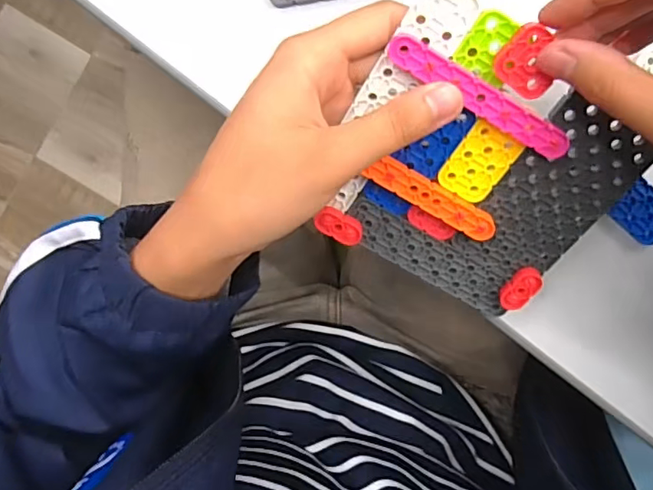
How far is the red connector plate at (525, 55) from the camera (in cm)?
20.9
